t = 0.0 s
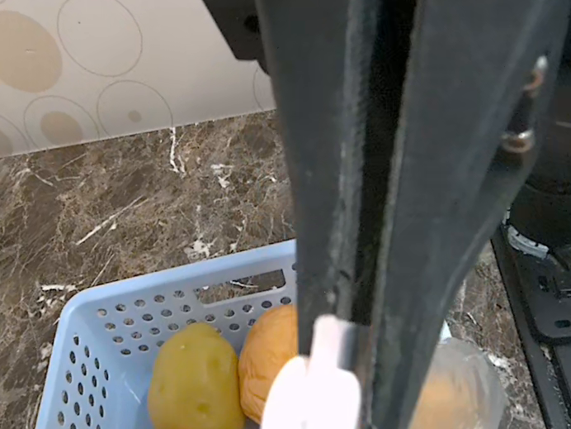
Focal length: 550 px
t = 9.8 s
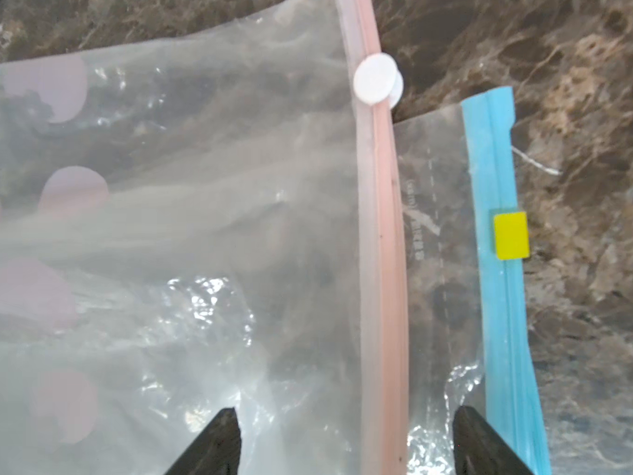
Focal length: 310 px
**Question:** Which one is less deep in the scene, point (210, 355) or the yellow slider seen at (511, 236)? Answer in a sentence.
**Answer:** The nearer one is the yellow slider seen at (511, 236).

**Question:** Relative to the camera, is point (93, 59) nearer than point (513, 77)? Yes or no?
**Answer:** no

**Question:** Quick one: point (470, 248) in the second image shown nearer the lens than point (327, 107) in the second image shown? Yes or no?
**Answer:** yes

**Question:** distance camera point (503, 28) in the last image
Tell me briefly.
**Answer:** Close to 0.107 m.

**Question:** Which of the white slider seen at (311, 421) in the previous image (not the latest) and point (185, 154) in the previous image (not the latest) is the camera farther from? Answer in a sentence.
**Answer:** Point (185, 154) in the previous image (not the latest) is farther.

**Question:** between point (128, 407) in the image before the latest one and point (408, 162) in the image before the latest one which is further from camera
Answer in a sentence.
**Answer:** I think point (128, 407) in the image before the latest one.

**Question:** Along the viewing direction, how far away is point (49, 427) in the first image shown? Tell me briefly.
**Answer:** Maybe 0.341 m.

